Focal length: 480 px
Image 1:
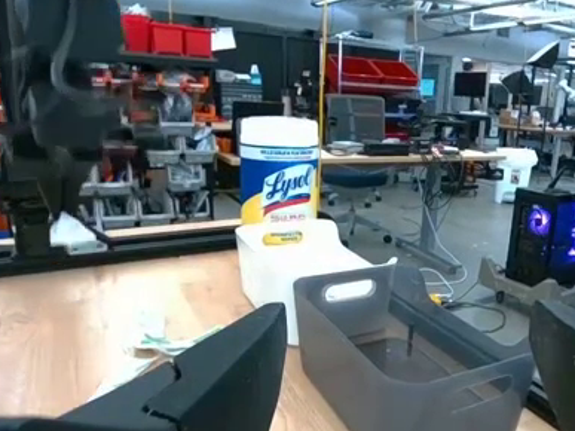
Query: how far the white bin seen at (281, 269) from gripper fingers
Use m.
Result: About 0.434 meters straight-line.
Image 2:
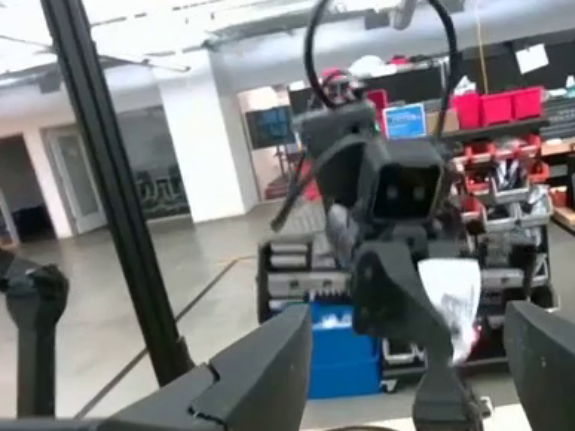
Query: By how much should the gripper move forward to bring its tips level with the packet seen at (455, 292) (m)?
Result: Roughly 0.121 meters ahead of the tips.
